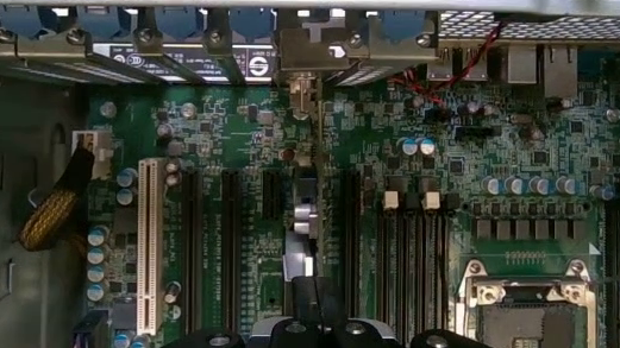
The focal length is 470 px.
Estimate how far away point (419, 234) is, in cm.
24.5
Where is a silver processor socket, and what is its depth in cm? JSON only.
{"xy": [523, 312], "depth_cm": 24.6}
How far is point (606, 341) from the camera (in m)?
0.250
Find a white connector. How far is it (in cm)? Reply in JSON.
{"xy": [149, 241], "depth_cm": 23.3}
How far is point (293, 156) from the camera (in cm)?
24.7
